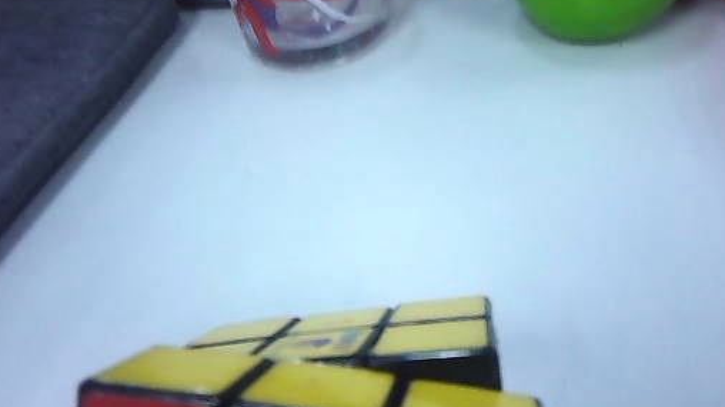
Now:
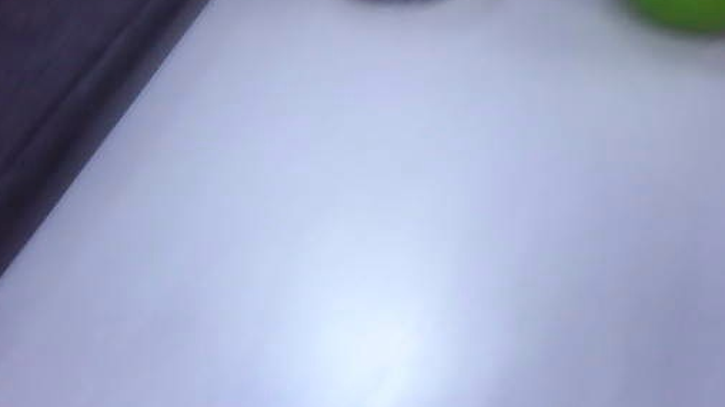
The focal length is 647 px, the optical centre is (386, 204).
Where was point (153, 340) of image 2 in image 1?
[65, 401]
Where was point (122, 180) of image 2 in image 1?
[45, 257]
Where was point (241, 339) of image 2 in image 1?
hidden
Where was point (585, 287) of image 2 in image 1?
[521, 275]
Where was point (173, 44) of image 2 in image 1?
[104, 134]
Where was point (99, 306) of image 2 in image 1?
[11, 377]
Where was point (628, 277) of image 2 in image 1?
[565, 258]
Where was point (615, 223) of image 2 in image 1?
[546, 211]
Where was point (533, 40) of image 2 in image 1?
[450, 72]
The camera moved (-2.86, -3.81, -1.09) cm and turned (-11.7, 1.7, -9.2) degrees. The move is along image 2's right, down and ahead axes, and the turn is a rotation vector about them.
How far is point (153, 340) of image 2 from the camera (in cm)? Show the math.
In image 1: (65, 401)
Lens distortion: small
With the camera's turn undone = (65, 401) rotated by (11.7, -1.7, 9.2) degrees = (35, 212)
Parallax in y = 212 - 340 = -128 px
Pixels from centre = 212 - 204 = 8 px
Depth = (focal length · move down - pixels from centre · move ahead) / parallax = (647 · (-3.81) - 8 · (-1.09)) / (-128) = (-2465.07 - (-8.72)) / (-128) = -2456.35 / (-128) = 19.2 cm
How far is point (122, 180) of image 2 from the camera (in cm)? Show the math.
In image 1: (45, 257)
Lens distortion: small
With the camera's turn undone = (45, 257) rotated by (11.7, -1.7, 9.2) degrees = (22, 66)
Parallax in y = 66 - 180 = -114 px
Pixels from centre = 66 - 204 = -138 px
Depth = (focal length · move down - pixels from centre · move ahead) / parallax = (647 · (-3.81) - (-138) · (-1.09)) / (-114) = (-2465.07 - 150.42) / (-114) = -2615.49 / (-114) = 22.9 cm
